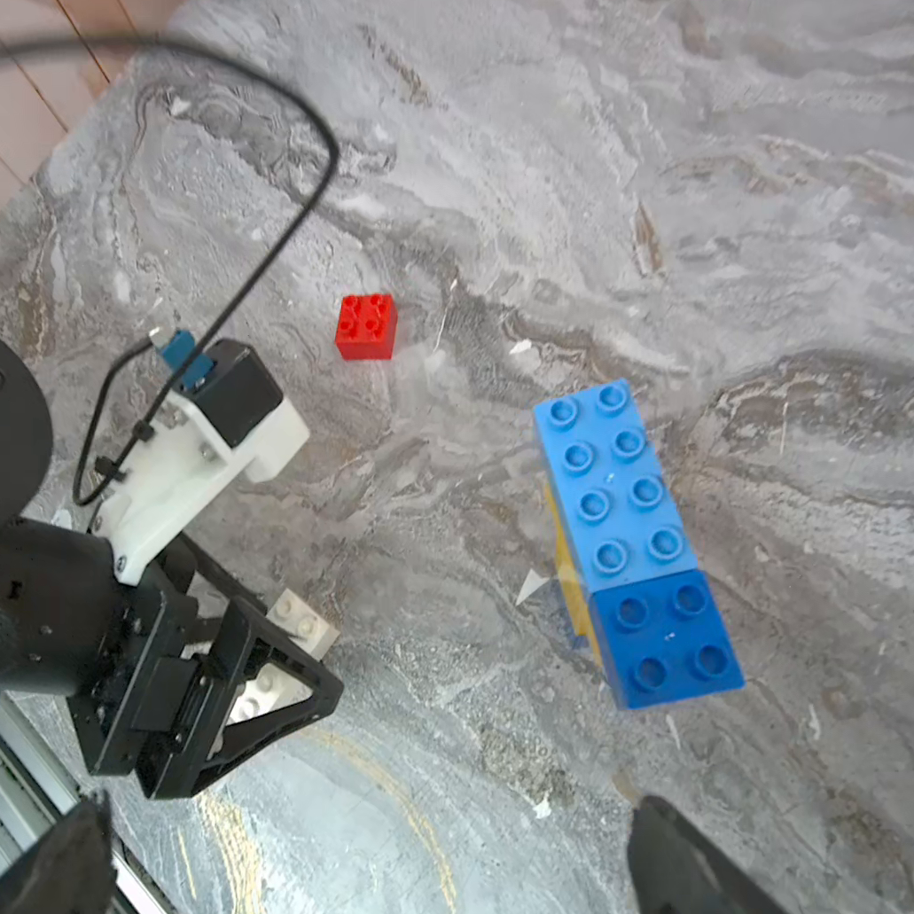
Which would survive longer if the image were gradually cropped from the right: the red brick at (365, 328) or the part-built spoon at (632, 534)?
the red brick

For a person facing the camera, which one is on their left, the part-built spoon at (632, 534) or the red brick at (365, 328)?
the part-built spoon

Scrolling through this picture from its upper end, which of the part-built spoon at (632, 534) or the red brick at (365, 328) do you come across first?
the red brick

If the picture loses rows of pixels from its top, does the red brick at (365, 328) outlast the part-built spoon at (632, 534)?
no

